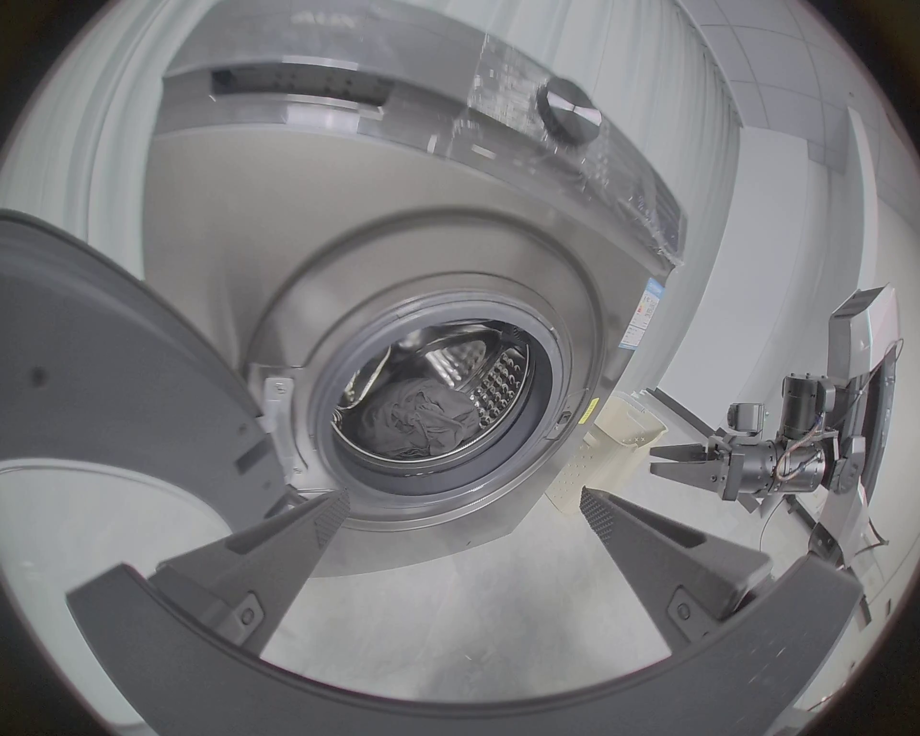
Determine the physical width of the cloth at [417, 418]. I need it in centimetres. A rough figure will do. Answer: I'd estimate 22 cm.
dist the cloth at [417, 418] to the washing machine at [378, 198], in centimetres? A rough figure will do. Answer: My estimate is 37 cm.
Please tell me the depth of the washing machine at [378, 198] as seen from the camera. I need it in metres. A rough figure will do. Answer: Maybe 0.13 m.
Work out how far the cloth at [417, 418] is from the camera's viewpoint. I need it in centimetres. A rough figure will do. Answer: Its depth is about 44 cm.
